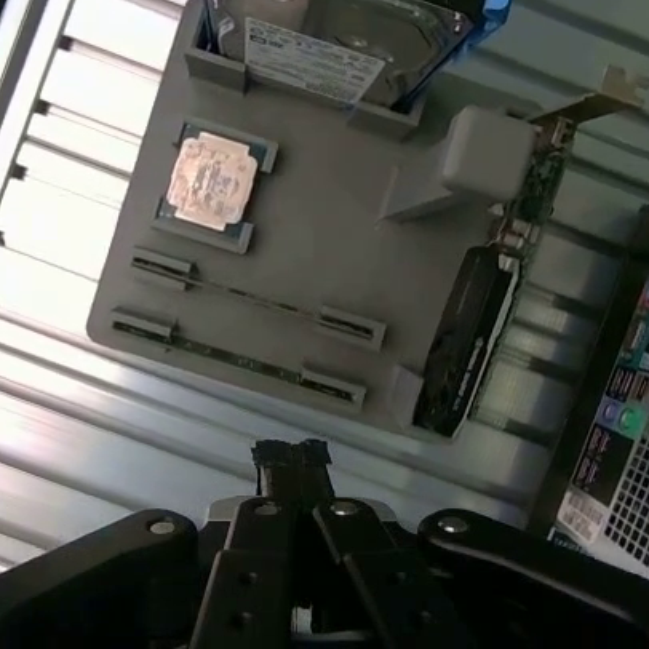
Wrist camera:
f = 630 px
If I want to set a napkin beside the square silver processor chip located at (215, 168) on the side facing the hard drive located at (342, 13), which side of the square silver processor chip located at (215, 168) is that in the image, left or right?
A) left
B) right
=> B)
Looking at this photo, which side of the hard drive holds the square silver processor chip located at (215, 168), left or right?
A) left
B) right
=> A)
